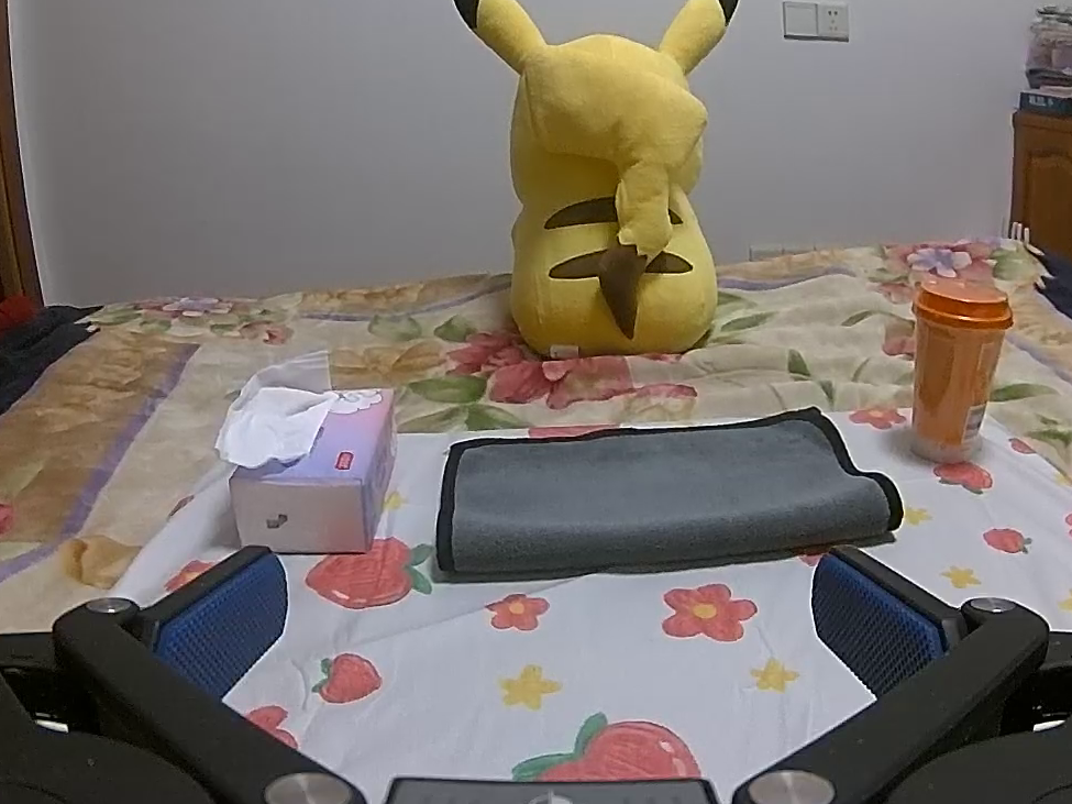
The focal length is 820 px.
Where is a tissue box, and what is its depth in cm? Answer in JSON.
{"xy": [318, 473], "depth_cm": 50.2}
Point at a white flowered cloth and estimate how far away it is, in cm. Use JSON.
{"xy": [604, 660], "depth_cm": 41.3}
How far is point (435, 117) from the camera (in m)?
1.800
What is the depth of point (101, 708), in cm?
7.5
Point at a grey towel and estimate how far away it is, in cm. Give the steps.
Position in the image: (659, 495)
Opposite edges: (437, 517), (887, 476)
Size in pixels = sqrt((887 - 437)^2 + (517 - 476)^2) = 452 px
Real size: about 30.5 cm
Distance = focal length * real size / size in pixels = 820 * 30.5 / 452 = 55.3 cm
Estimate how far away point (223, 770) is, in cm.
6.2
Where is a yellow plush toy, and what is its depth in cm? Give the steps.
Position in the image: (609, 187)
Opposite edges: (596, 35), (597, 356)
Size in pixels = sqrt((597 - 596)^2 + (356 - 35)^2) = 321 px
Real size: about 35.9 cm
Distance = focal length * real size / size in pixels = 820 * 35.9 / 321 = 91.7 cm
